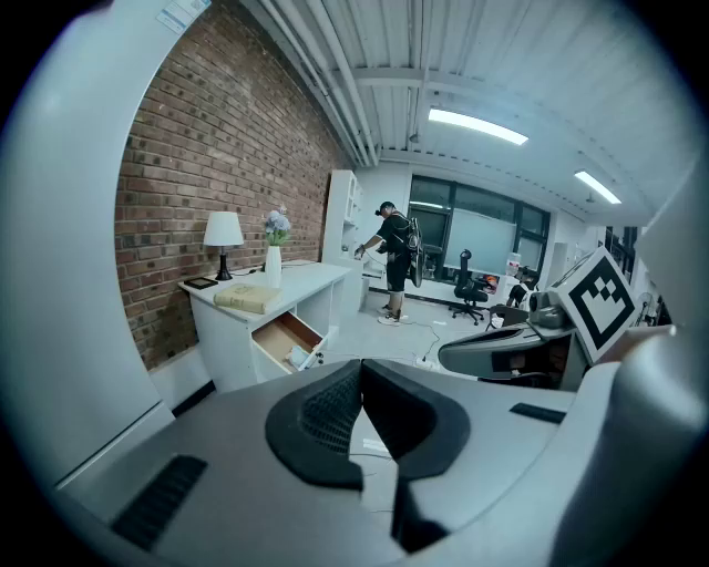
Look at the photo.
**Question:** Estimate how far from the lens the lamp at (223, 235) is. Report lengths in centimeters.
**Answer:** Approximately 68 centimeters

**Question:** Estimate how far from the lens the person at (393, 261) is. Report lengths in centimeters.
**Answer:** Approximately 204 centimeters

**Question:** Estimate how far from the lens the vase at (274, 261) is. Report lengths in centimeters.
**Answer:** Approximately 71 centimeters

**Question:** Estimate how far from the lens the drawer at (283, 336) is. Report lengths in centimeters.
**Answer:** Approximately 81 centimeters

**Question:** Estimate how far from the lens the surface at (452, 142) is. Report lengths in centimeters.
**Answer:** Approximately 209 centimeters

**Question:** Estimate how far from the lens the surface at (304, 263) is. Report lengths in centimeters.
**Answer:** Approximately 157 centimeters

